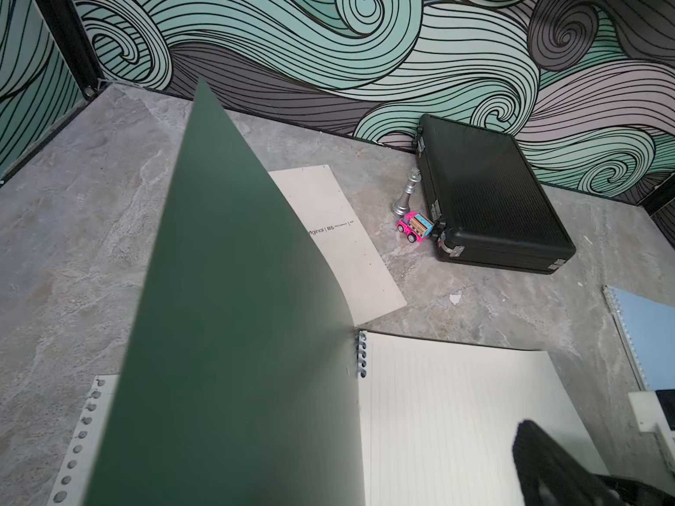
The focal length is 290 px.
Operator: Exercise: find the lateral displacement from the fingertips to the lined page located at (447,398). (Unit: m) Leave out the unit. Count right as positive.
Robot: 0.076
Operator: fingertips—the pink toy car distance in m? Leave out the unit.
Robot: 0.357
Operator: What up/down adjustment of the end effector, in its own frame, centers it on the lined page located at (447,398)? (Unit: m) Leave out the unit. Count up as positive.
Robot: -0.182
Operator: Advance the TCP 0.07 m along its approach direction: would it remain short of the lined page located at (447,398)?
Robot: Yep.
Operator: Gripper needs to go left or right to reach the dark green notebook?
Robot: left
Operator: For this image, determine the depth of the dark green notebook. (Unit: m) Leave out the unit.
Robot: 0.083
